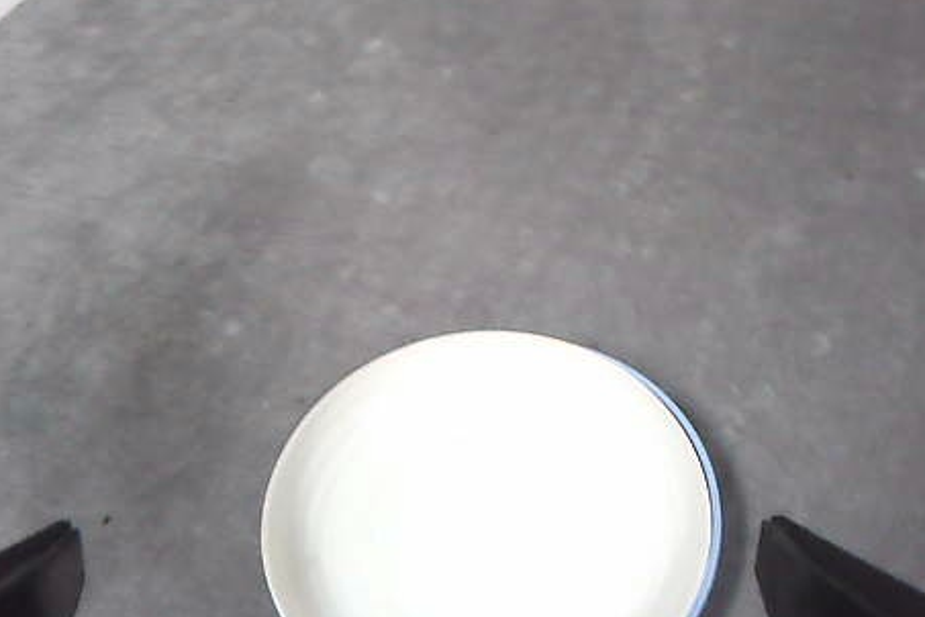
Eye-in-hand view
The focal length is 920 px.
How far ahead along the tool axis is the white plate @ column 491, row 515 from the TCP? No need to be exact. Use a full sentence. In the pointing direction, the distance still to close between the jaws and the white plate @ column 491, row 515 is 28 cm.
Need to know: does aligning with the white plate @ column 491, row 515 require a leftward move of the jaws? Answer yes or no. No
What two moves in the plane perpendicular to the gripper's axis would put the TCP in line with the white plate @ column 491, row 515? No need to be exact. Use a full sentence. Aligning the claw with the white plate @ column 491, row 515 in the end effector's frame takes 3 cm right and 17 cm down.
